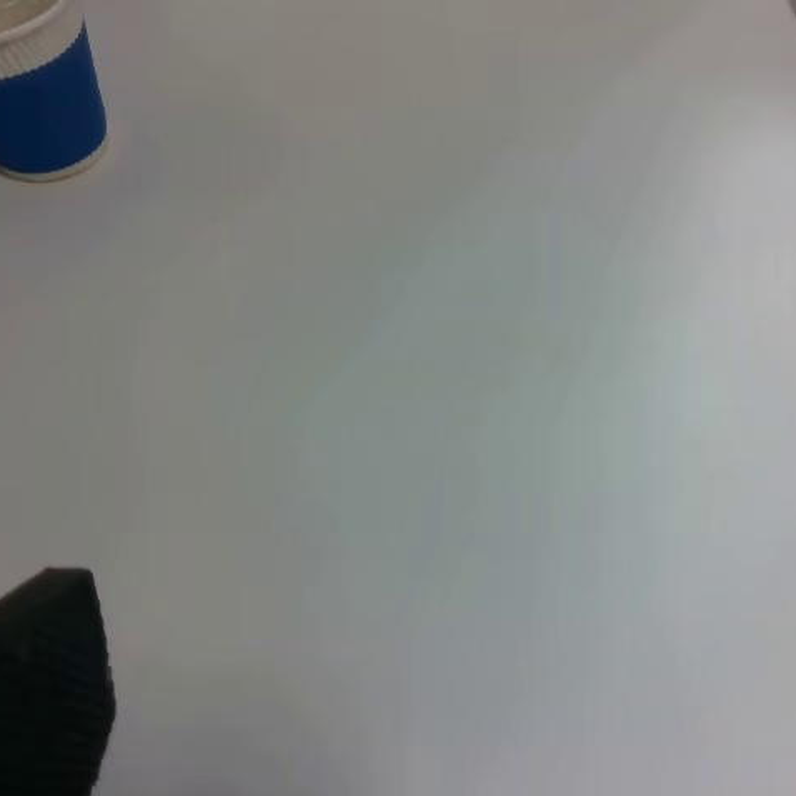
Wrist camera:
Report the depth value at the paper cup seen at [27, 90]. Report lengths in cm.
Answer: 46.3 centimetres
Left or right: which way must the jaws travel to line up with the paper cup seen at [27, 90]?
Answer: Left
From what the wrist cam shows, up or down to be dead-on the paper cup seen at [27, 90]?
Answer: Up
